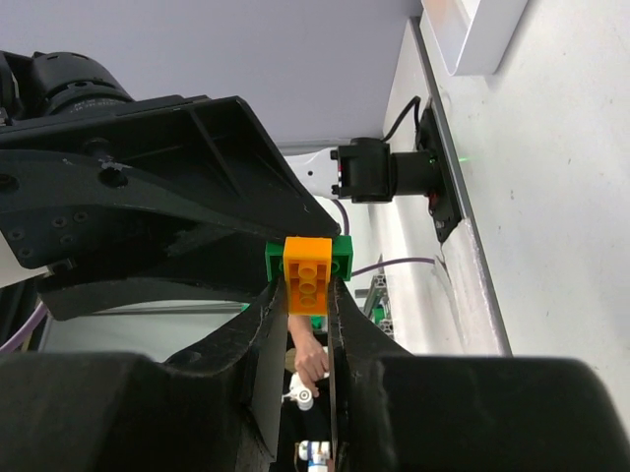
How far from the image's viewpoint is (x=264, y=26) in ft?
2.18

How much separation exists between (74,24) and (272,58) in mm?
336

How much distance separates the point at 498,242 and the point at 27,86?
0.40 metres

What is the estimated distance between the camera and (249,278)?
170mm

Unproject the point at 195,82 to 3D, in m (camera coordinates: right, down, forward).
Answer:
(-0.253, -0.303, 0.764)

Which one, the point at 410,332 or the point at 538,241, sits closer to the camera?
the point at 538,241

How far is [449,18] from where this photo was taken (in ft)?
1.47

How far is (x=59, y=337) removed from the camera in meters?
2.90

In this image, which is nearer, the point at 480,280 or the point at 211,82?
the point at 480,280

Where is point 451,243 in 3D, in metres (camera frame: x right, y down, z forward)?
(0.170, 0.012, 0.511)

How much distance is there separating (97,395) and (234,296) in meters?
0.14

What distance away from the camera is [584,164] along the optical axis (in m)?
0.27

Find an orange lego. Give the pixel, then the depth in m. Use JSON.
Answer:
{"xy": [308, 278], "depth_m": 0.133}

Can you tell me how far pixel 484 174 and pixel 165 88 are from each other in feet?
2.13

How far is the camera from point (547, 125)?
1.005 feet

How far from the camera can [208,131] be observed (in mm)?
167

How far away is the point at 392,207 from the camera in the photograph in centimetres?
87.5

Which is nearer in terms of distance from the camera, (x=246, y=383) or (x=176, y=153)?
(x=246, y=383)
